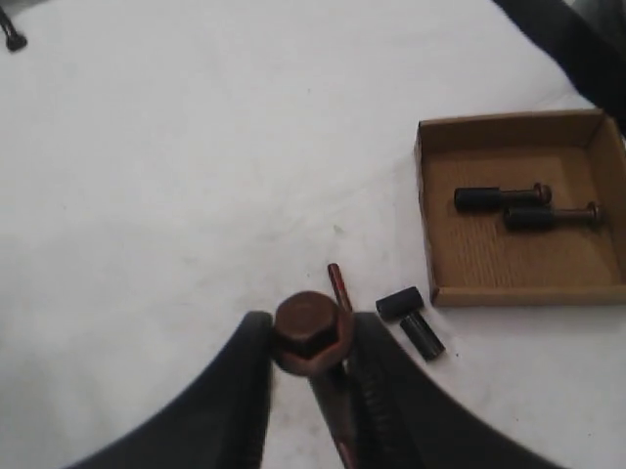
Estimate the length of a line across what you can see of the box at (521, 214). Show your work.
Actual size ≈ 15.6 cm
Endpoints: (520, 113), (523, 304)
Size in the image = √((523 − 520)² + (304 − 113)²) = 191 px
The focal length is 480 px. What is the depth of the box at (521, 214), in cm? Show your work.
Distance = focal length × actual size ÷ size in the image = 480 × 15.6 ÷ 191 = 39.2 cm
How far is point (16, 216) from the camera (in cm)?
45.2
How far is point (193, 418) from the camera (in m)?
0.07
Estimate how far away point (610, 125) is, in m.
0.39
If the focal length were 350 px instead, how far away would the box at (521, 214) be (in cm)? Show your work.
Distance = focal length × actual size ÷ size in the image = 350 × 15.6 ÷ 191 = 28.6 cm
